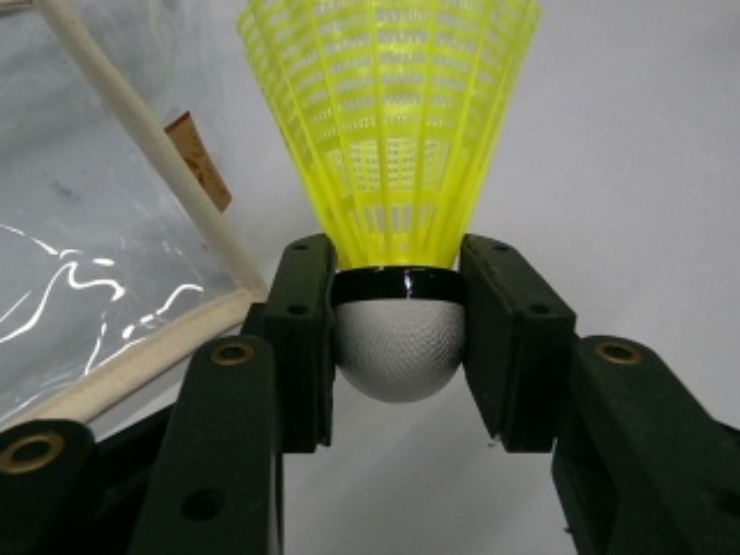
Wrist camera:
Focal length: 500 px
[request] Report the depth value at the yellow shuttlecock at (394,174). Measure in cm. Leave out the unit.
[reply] 8.2
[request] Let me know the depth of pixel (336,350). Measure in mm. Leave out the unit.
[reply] 90
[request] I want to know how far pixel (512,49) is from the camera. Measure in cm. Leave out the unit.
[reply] 8.6
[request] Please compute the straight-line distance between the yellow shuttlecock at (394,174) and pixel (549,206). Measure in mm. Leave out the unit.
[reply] 125
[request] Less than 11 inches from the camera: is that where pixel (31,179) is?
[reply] Yes.
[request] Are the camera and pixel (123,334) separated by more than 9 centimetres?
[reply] Yes.
